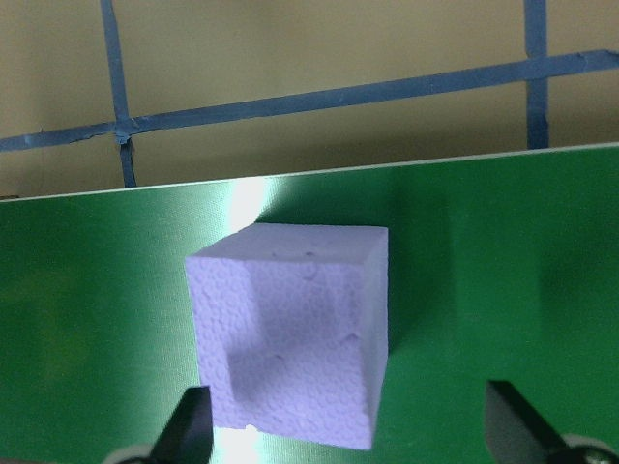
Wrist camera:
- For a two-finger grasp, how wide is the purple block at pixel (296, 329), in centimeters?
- Around 7.4 cm.
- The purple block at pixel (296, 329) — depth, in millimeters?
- Around 145 mm.
